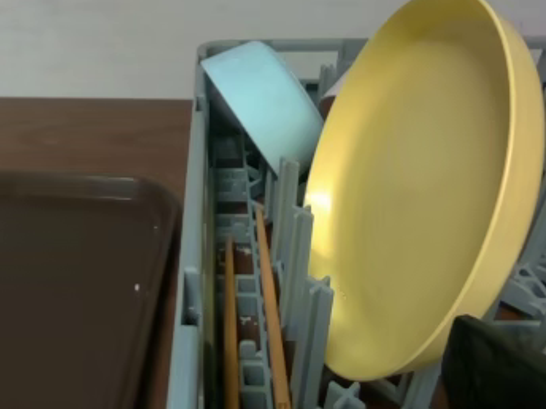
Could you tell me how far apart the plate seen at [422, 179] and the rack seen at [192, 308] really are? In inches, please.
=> 5.4 inches.
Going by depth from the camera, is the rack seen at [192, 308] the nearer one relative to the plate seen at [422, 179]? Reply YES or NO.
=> YES.
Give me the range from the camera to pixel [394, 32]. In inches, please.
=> 11.4 inches.
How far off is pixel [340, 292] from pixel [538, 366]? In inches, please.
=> 9.2 inches.
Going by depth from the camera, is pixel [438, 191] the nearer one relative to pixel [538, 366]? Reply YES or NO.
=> NO.
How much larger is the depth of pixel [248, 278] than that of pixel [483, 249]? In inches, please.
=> 6.4 inches.
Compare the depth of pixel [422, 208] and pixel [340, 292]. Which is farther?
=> Pixel [340, 292].
